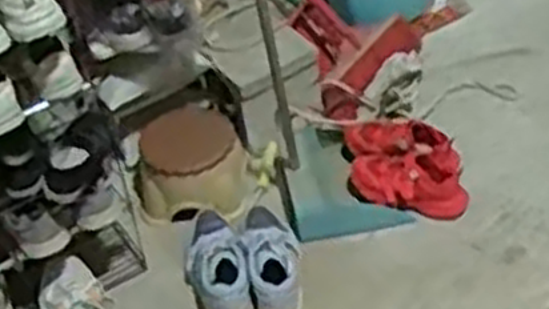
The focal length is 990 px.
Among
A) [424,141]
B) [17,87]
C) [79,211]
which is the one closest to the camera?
[17,87]

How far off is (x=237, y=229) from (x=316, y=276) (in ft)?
0.567

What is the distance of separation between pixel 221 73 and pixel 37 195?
0.554 m

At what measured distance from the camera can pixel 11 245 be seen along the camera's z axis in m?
1.769

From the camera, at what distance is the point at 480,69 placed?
2.245m

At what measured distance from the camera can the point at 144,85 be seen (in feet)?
6.753

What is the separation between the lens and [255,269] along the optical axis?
178.7 centimetres

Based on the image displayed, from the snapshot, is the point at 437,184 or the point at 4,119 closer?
the point at 4,119

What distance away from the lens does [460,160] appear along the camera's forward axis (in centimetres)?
197.5

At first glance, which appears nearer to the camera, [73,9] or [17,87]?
[17,87]

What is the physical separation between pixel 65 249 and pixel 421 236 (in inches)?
26.62

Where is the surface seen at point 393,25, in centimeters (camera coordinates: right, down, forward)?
(27.6, -29.8, 228.0)

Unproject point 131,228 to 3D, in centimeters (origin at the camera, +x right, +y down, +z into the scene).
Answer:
(-27.7, 14.3, 193.4)

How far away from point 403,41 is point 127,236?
78.6cm

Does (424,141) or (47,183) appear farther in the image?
(424,141)

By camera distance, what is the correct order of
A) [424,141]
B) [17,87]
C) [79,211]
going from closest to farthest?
[17,87] < [79,211] < [424,141]

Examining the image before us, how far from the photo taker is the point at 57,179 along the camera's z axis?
67.98 inches

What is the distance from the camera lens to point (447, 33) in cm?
232.0

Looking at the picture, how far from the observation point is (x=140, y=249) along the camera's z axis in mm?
2015

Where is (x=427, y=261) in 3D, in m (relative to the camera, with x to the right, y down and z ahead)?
(0.287, 0.202, 1.854)

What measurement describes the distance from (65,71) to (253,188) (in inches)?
22.20

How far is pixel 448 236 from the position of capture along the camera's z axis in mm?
1892

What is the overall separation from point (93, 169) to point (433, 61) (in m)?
0.879
